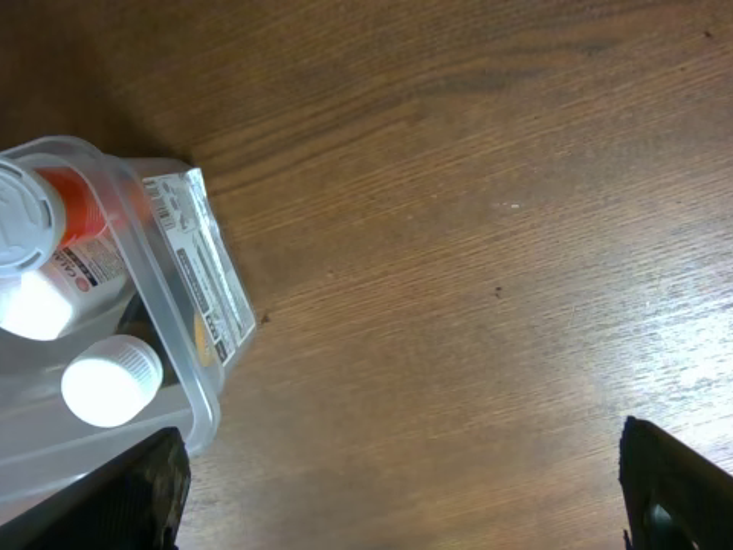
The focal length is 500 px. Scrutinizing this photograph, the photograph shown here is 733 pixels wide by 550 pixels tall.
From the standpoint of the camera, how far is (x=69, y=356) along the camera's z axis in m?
0.314

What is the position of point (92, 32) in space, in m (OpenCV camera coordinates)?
(-0.142, -0.125, 0.259)

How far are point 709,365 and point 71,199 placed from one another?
322 mm

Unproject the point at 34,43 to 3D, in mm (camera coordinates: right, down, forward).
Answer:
(-174, -122, 264)

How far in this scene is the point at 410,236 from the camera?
271mm

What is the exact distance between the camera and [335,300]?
286mm

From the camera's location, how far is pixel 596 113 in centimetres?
24.4

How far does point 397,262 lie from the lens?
0.275m

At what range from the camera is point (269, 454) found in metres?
0.319

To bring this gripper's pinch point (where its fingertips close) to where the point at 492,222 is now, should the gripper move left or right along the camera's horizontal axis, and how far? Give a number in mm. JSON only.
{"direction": "right", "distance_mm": 65}

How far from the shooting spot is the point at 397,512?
1.055 ft

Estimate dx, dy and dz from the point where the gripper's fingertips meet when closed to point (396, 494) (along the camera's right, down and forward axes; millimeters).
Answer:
(16, 106, 223)

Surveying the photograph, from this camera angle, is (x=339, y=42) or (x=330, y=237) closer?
(x=339, y=42)

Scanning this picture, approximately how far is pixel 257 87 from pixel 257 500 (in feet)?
0.844

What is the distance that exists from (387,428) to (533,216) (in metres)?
0.154

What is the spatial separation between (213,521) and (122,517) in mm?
303

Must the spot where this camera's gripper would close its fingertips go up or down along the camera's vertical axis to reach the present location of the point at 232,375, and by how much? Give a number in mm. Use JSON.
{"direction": "down", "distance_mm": 27}

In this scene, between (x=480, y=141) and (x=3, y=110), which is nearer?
(x=480, y=141)

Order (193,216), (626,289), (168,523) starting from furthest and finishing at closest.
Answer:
(626,289)
(193,216)
(168,523)

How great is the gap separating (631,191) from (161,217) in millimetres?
229

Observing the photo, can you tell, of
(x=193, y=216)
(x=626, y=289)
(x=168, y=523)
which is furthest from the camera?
(x=626, y=289)

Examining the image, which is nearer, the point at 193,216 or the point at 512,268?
the point at 193,216

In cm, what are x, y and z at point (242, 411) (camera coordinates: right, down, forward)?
(-7.7, 8.6, 31.3)

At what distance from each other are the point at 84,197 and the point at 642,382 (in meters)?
0.293

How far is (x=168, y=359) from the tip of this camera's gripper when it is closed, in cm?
13.3

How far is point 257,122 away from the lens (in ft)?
0.862

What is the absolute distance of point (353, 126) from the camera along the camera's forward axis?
10.15 inches
